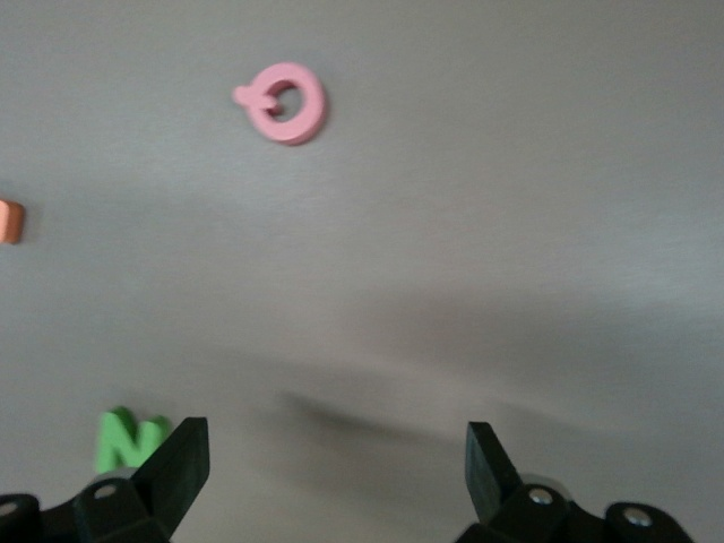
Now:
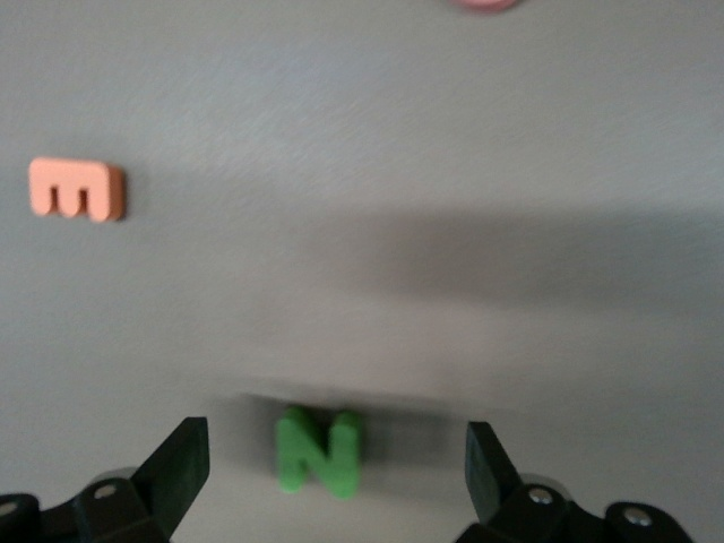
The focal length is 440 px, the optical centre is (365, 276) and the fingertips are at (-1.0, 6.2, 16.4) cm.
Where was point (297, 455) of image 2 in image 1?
[113, 444]
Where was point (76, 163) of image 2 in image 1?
out of view
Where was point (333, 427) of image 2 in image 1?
[143, 422]
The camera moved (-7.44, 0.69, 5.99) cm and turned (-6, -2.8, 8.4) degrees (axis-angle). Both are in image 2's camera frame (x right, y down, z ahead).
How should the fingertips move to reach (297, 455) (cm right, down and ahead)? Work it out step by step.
In image 1: (113, 444)
Lens distortion: small
Corrected for the turn = (113, 444) rotated by (6, 2.8, -8.4) degrees = (171, 421)
Parallax in x = 171 - 297 = -126 px
Pixels from centre = 171 - 365 = -194 px
Depth = (focal length * move right - pixels from centre * move ahead) / parallax = (440 * (-7.44) - (-194) * 5.99) / (-126) = (-3273.6 - (-1162.06)) / (-126) = -2111.54 / (-126) = 16.8 cm
Right of the camera = (x - centre x) * depth / focal length = (297 - 365) * 16.8 / 440 = -2.6 cm
Down from the camera = (y - centre y) * depth / focal length = (455 - 276) * 16.8 / 440 = 6.8 cm
Offset = (right, down, depth) - fingertips = (-2.6, 6.8, 16.8) - (-1.0, 6.2, 16.4) = (-1.6, 0.6, 0.4) cm
Would the fingertips close on that exact spot? yes
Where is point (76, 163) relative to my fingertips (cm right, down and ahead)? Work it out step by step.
In image 1: out of view, so can't triangulate
Estimated depth ≈ 15.5 cm
Right of the camera = (x - centre x) * depth / focal length = (76 - 365) * 15.5 / 440 = -10.2 cm
Down from the camera = (y - centre y) * depth / focal length = (163 - 276) * 15.5 / 440 = -4.0 cm
Offset = (right, down, depth) - fingertips = (-10.2, -4.0, 15.5) - (-1.0, 6.2, 16.4) = (-9.2, -10.2, -0.9) cm
Would the fingertips close on that exact spot? no
